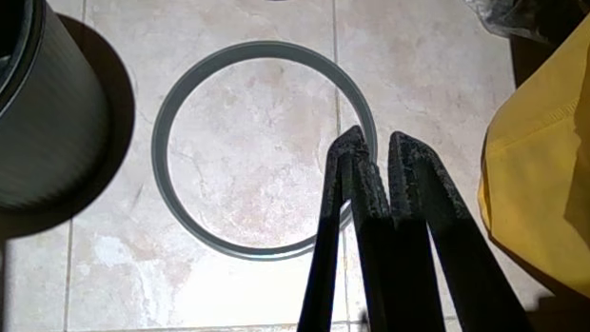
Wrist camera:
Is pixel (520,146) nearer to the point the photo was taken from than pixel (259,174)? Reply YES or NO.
YES

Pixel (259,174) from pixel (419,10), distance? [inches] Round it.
12

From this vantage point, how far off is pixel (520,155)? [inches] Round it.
25

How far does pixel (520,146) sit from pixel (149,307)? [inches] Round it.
18

